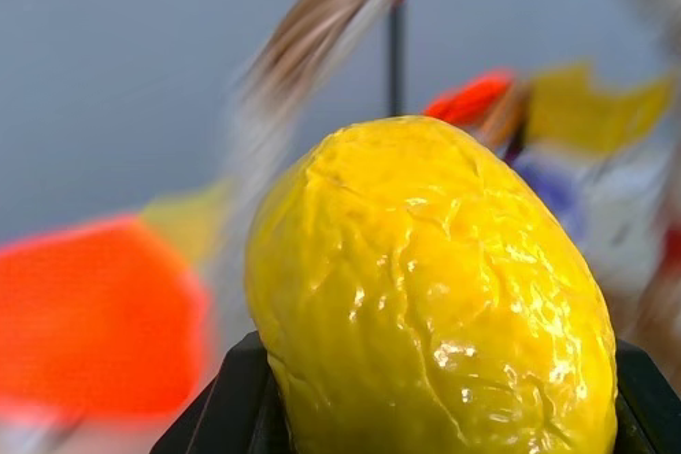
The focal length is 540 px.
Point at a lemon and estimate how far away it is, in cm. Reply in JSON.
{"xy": [430, 316], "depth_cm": 6.0}
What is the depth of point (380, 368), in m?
0.061
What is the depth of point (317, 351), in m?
0.064
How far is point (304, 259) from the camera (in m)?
0.066
